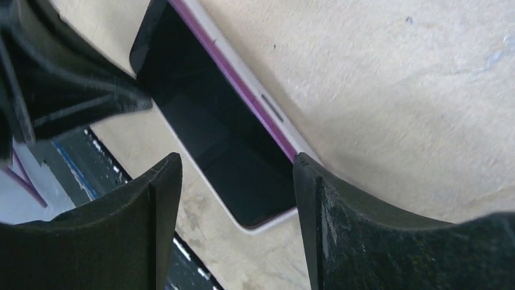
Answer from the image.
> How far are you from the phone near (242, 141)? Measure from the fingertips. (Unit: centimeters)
3.0 cm
